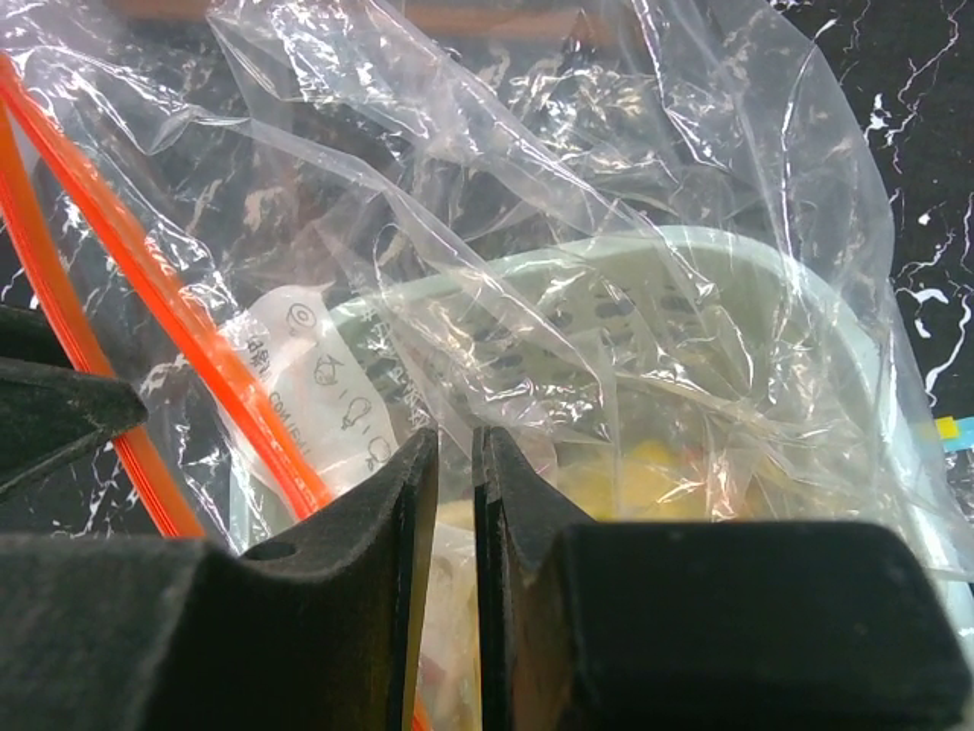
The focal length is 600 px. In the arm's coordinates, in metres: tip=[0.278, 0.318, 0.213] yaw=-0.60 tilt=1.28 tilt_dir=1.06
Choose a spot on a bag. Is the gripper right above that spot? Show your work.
Bag: pixel (545, 151)
Going straight down, the gripper lands at: (563, 529)
Gap right in the image ~ 0.003 m
Gap up in the image ~ 0.246 m
Image right, in the arm's axes = (cos(yaw), sin(yaw)) = (cos(-0.60), sin(-0.60)) = (0.825, -0.565)
Image up, in the arm's axes = (-sin(yaw), cos(yaw)) = (0.565, 0.825)
Move = gap right * image right + gap up * image up = 0.003 * (0.825, -0.565) + 0.246 * (0.565, 0.825) = (0.141, 0.201) m
New position = tip + move = (0.278, 0.318) + (0.141, 0.201) = (0.419, 0.519) m
Length of the move = sqrt(0.141**2 + 0.201**2) = 0.246 m
Lined up (within 0.02 m)? 0.246 >= 0.02, so no
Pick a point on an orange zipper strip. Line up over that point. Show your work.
Orange zipper strip: pixel (238, 392)
Going straight down, the gripper lands at: (563, 529)
Gap right in the image ~ -0.070 m
Gap up in the image ~ 0.021 m
Image right, in the arm's axes = (cos(yaw), sin(yaw)) = (cos(-0.60), sin(-0.60)) = (0.825, -0.565)
Image up, in the arm's axes = (-sin(yaw), cos(yaw)) = (0.565, 0.825)
Move = gap right * image right + gap up * image up = -0.070 * (0.825, -0.565) + 0.021 * (0.565, 0.825) = (-0.046, 0.057) m
New position = tip + move = (0.278, 0.318) + (-0.046, 0.057) = (0.232, 0.375) m
Length of the move = sqrt((-0.046)**2 + 0.057**2) = 0.073 m
Already lined up (within 0.02 m)? 0.073 >= 0.02, so no
